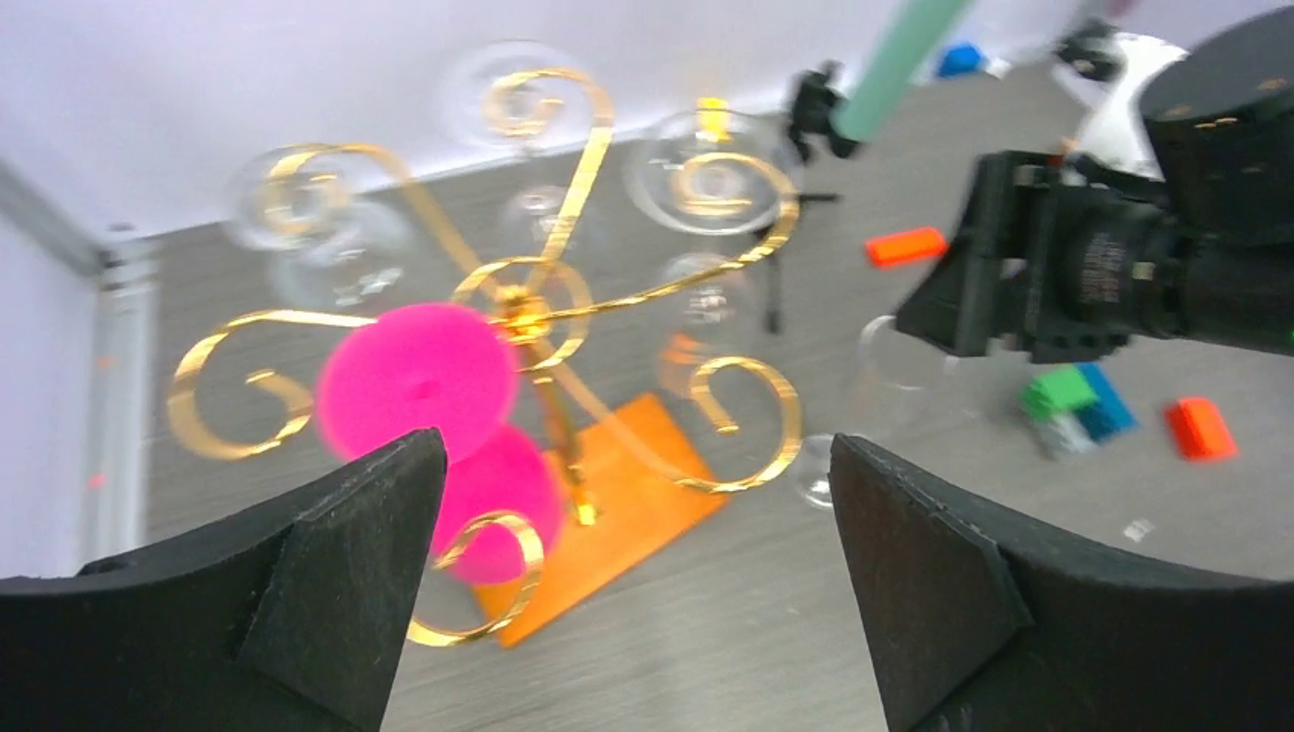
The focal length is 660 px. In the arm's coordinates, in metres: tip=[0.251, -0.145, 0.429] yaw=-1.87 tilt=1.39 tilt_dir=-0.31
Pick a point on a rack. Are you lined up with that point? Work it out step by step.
Rack: at (525, 313)
Going straight down, the gripper lands at: (626, 653)
Gap right in the image ≈ -0.045 m
Gap up in the image ≈ 0.097 m
Image right, in the arm's axes = (cos(yaw), sin(yaw)) = (cos(-1.87), sin(-1.87)) = (-0.295, -0.956)
Image up, in the arm's axes = (-sin(yaw), cos(yaw)) = (0.956, -0.295)
Move = gap right · image right + gap up · image up = -0.045 · (-0.295, -0.956) + 0.097 · (0.956, -0.295) = (0.106, 0.014) m
Goal = tip + move = (0.251, -0.145) + (0.106, 0.014) = (0.357, -0.131) m
Distance to move = √(0.106² + 0.014²) = 0.107 m
Lined up (within 0.02 m)? 0.107 ≥ 0.02, so no
